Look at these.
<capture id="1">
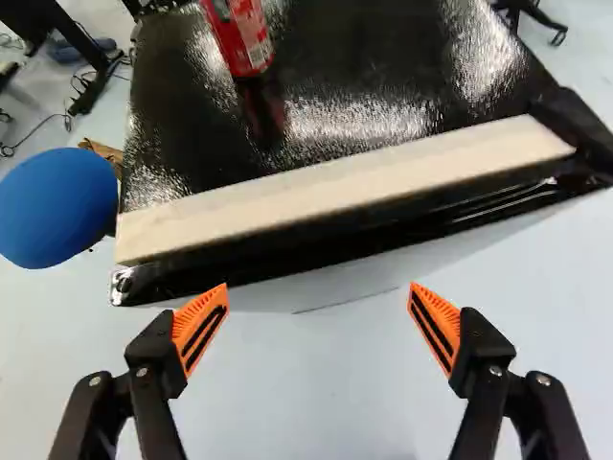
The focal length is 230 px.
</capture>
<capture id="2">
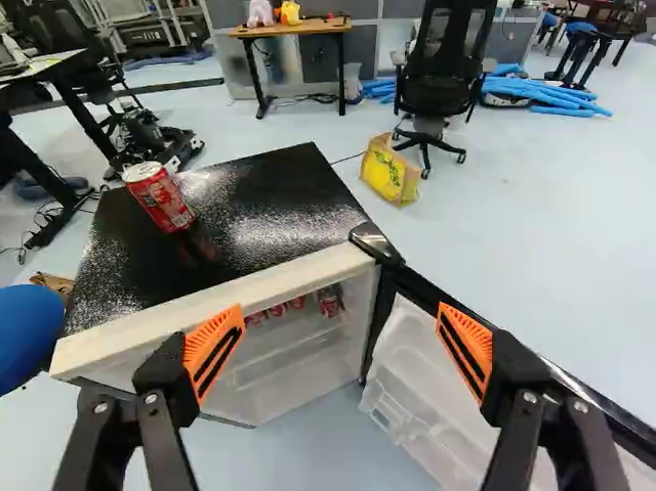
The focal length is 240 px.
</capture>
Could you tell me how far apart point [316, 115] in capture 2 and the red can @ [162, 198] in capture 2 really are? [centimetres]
262.4 cm

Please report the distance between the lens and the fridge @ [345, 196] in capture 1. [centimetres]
20.6 cm

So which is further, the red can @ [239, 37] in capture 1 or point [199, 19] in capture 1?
point [199, 19] in capture 1

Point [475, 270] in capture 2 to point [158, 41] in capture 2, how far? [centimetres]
576.0 cm

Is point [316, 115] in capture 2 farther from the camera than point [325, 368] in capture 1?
yep

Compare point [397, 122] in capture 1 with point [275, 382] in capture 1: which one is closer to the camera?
point [397, 122] in capture 1

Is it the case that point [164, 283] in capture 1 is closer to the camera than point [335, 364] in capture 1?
yep

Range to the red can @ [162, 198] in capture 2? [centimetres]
36.8 cm

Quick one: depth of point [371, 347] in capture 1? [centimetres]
88.4 cm

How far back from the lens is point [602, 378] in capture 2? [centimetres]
96.0 cm

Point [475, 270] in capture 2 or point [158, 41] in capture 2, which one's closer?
point [475, 270] in capture 2

